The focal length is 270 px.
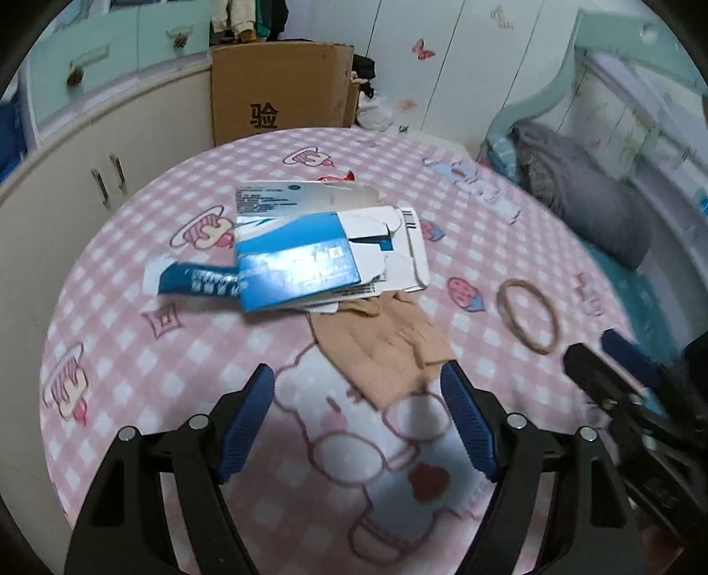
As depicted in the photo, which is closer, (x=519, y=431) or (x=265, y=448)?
(x=519, y=431)

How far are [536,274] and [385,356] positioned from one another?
17.2cm

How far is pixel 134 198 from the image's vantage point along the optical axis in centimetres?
19.1

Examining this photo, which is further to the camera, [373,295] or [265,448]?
[373,295]

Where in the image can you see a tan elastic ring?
(526, 316)

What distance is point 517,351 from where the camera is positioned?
0.156 m

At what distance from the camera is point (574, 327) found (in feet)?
0.589

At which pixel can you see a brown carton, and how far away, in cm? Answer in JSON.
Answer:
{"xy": [278, 89], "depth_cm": 66.7}

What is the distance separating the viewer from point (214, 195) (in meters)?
0.204

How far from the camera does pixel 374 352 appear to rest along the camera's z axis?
0.141 meters

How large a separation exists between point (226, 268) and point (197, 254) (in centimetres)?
5.9

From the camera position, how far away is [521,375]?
0.146 m

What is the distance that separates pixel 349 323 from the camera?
0.148 metres

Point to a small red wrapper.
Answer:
(338, 176)

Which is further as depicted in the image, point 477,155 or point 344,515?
point 477,155

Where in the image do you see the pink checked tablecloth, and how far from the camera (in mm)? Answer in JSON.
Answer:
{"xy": [132, 354], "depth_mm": 113}

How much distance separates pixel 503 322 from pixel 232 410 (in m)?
0.172

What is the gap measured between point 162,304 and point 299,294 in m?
0.091

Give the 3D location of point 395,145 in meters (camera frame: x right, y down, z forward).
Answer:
(0.052, -0.201, 0.321)

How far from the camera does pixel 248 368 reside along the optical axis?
125 mm

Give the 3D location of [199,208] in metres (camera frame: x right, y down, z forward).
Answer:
(-0.131, -0.073, 0.191)
